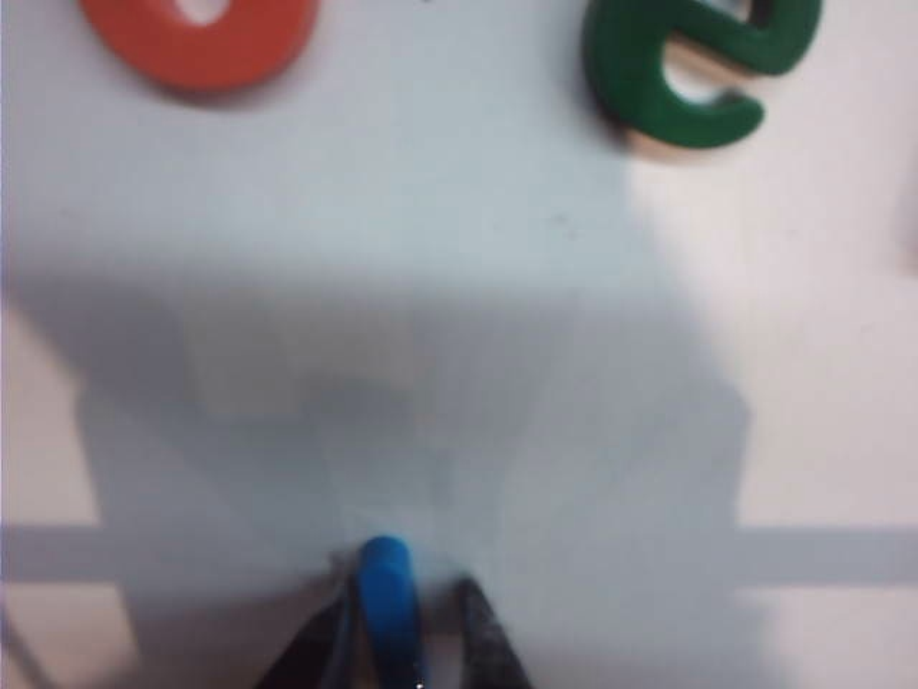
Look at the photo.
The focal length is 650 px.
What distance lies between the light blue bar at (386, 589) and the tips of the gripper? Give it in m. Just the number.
0.016
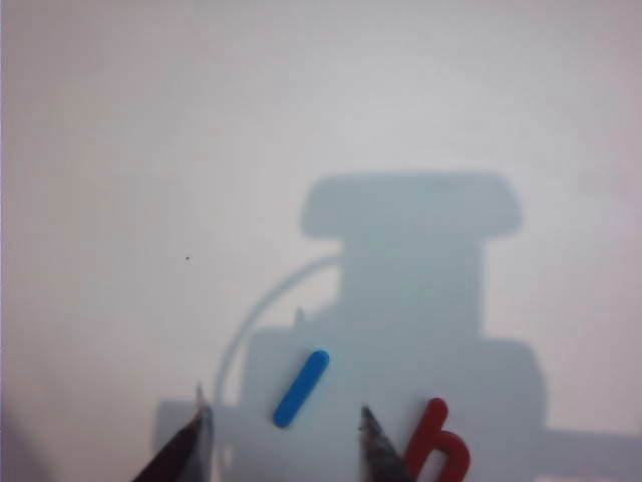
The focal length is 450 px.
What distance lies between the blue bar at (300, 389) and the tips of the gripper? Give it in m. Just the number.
0.082
